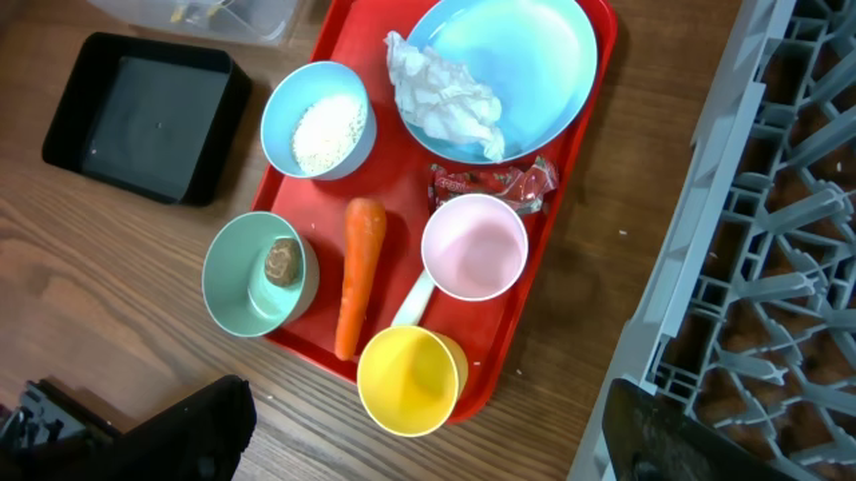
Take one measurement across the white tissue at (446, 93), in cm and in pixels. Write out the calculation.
Actual size: about 6.9 cm
Endpoints: (426, 133), (462, 64)
Size in pixels = sqrt((462 - 426)^2 + (133 - 64)^2) = 78 px
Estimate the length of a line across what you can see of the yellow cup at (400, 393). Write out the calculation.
Actual size: about 8.5 cm
Endpoints: (383, 428), (431, 333)
Size in pixels = sqrt((431 - 383)^2 + (428 - 333)^2) = 106 px
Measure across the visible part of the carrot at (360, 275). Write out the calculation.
Actual size: about 13.9 cm
Endpoints: (355, 350), (367, 199)
Size in pixels = sqrt((367 - 355)^2 + (350 - 199)^2) = 151 px
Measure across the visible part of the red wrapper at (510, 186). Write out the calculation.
Actual size: about 10.7 cm
Endpoints: (429, 193), (557, 183)
Size in pixels = sqrt((557 - 429)^2 + (193 - 183)^2) = 128 px
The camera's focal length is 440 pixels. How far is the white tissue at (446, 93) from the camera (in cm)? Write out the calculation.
Depth = focal length * actual size / size in pixels = 440 * 6.9 / 78 = 38.9 cm
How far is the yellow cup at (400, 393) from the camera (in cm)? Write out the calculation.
Depth = focal length * actual size / size in pixels = 440 * 8.5 / 106 = 35.3 cm
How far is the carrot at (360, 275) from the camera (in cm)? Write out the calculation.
Depth = focal length * actual size / size in pixels = 440 * 13.9 / 151 = 40.5 cm
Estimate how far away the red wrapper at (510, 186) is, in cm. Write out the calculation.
Depth = focal length * actual size / size in pixels = 440 * 10.7 / 128 = 36.8 cm
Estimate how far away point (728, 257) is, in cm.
32.8
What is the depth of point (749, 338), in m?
0.316
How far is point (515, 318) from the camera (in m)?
0.355
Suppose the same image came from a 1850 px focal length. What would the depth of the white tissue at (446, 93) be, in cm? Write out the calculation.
Depth = focal length * actual size / size in pixels = 1850 * 6.9 / 78 = 163.7 cm
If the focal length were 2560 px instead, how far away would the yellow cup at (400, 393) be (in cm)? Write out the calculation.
Depth = focal length * actual size / size in pixels = 2560 * 8.5 / 106 = 205.3 cm
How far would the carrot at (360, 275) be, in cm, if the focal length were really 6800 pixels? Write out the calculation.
Depth = focal length * actual size / size in pixels = 6800 * 13.9 / 151 = 626.0 cm
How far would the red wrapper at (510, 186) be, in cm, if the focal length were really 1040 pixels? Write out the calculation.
Depth = focal length * actual size / size in pixels = 1040 * 10.7 / 128 = 86.9 cm
